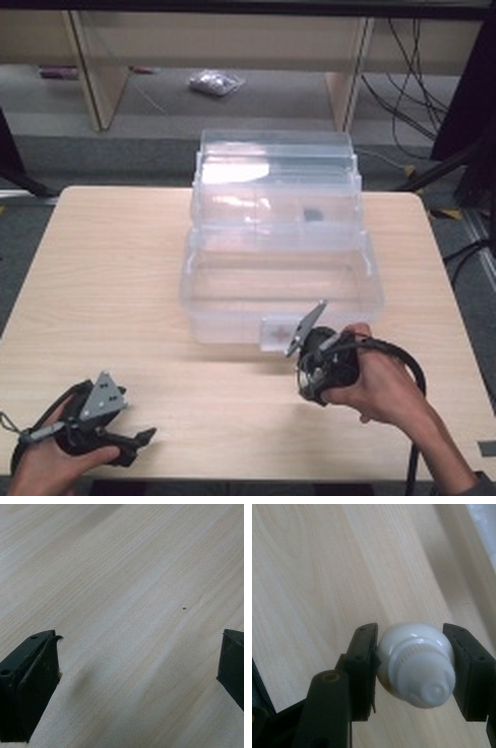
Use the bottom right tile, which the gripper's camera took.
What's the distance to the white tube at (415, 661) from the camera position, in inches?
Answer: about 2.9 inches
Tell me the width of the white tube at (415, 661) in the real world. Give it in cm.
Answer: about 2.7 centimetres
